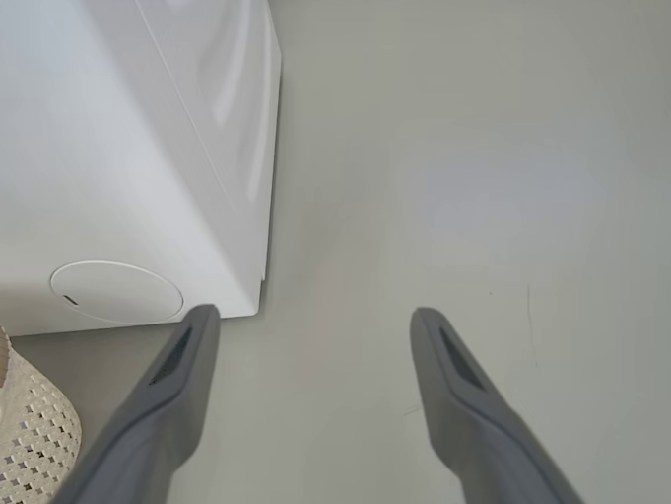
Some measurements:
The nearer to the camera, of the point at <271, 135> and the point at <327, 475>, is the point at <327, 475>.
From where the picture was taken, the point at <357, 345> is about 42.5 centimeters away.
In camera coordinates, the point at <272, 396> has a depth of 41.0 centimeters.
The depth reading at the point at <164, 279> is 37.9 centimeters.
